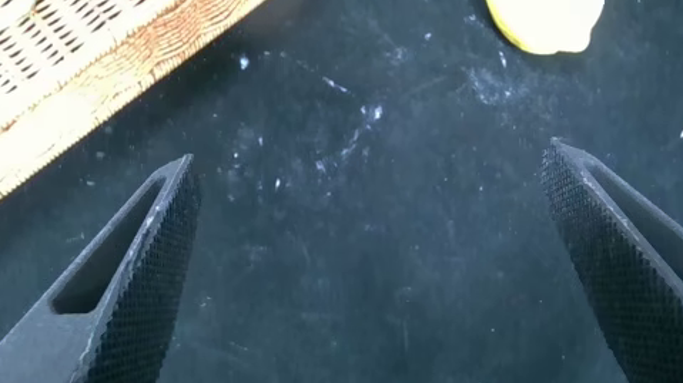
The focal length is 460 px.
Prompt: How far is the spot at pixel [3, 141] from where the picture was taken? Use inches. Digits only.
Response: 8.5

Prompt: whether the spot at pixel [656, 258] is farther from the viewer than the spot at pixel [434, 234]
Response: no

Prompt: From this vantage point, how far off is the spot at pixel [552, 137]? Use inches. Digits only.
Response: 12.5

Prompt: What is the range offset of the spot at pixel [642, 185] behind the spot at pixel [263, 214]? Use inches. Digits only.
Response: 1.7

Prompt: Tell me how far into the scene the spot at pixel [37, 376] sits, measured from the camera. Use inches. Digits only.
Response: 2.6

